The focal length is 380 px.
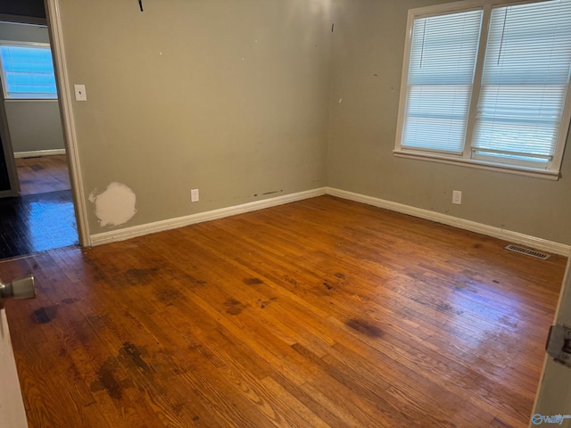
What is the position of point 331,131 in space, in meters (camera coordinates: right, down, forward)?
(0.58, -1.04, 4.79)

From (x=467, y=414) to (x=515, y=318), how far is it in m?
0.96

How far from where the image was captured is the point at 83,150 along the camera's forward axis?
301 cm

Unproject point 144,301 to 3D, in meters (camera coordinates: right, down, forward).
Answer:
(-0.88, 0.55, 2.37)

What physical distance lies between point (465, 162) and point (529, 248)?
0.95 metres

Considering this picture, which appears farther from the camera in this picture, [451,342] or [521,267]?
[521,267]

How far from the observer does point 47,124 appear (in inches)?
290

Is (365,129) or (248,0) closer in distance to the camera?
(248,0)

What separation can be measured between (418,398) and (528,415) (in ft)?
1.39

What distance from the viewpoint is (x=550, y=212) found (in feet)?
10.5

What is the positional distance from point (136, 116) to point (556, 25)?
3439mm

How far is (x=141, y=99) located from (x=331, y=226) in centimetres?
209

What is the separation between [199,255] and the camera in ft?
10.1

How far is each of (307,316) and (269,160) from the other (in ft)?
7.95

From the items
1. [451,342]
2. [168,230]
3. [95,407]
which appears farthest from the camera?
[168,230]

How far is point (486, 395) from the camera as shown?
65.9 inches

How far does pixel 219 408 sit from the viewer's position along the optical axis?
5.16 ft

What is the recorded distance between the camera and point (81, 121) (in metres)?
2.96

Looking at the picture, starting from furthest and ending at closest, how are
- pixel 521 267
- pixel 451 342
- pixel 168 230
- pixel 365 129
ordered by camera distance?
pixel 365 129 > pixel 168 230 > pixel 521 267 > pixel 451 342

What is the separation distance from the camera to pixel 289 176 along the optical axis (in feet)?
15.0

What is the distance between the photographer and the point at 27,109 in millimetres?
7090

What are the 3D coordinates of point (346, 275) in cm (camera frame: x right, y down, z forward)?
(45, 45, 277)

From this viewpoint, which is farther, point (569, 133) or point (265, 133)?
point (265, 133)
